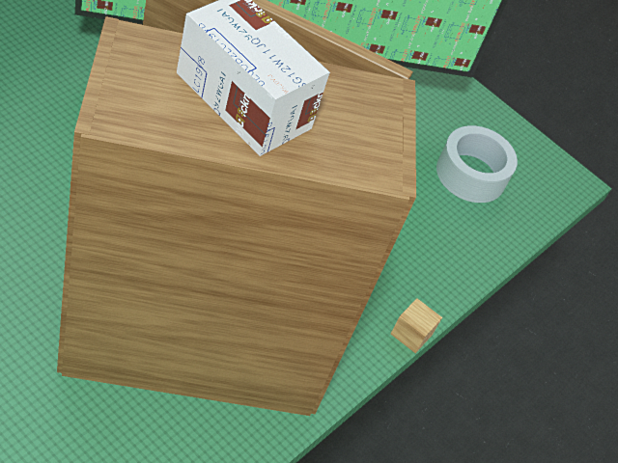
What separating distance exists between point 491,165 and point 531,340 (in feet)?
2.28

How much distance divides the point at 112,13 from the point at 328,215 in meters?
0.64

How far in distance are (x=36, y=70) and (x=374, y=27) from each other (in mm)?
478

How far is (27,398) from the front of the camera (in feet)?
3.96

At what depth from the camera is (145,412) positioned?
4.026 feet

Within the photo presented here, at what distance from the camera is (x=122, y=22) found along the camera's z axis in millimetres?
1017

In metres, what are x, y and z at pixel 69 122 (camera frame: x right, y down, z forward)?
(-0.327, -0.150, 1.469)

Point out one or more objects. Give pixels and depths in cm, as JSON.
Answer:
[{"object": "box", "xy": [251, 72], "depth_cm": 90.7}, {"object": "block", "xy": [416, 325], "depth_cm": 133.6}]

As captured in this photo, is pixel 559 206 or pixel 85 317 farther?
pixel 559 206

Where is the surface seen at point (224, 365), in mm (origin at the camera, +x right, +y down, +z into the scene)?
(-94, 148, 1193)

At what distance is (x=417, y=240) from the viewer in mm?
1475

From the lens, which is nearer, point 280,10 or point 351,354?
point 280,10

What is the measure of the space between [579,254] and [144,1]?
126.6 cm

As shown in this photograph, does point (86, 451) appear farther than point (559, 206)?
No

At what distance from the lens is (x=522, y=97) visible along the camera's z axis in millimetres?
2635

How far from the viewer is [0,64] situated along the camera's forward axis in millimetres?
1506

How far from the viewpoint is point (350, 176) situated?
0.96 meters

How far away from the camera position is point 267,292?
3.549 feet
